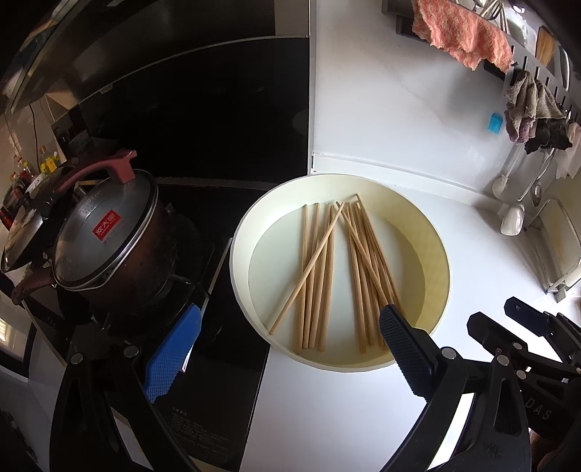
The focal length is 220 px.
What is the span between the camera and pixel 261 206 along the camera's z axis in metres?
0.313

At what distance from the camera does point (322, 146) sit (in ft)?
1.432

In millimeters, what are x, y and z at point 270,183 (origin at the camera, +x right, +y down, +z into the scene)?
(-41, -118, 434)

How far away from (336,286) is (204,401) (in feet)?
0.776

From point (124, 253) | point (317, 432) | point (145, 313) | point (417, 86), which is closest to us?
point (124, 253)

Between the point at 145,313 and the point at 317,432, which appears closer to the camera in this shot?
the point at 317,432

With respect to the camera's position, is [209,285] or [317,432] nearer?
[317,432]

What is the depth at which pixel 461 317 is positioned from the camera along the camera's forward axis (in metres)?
0.271

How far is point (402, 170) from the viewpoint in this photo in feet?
1.392

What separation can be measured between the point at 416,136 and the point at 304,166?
0.791ft

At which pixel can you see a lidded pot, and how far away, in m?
[105, 239], 0.170 m

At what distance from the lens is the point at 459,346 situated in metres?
0.243

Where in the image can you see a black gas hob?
[203,327]

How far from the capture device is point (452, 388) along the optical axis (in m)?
0.045

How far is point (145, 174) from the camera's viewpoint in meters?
0.238

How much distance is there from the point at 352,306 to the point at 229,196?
1.021 feet

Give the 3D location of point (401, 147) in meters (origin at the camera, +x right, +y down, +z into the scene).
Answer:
(0.229, -0.196, 0.389)

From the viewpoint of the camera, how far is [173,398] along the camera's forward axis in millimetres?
215

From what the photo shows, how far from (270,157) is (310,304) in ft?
0.875
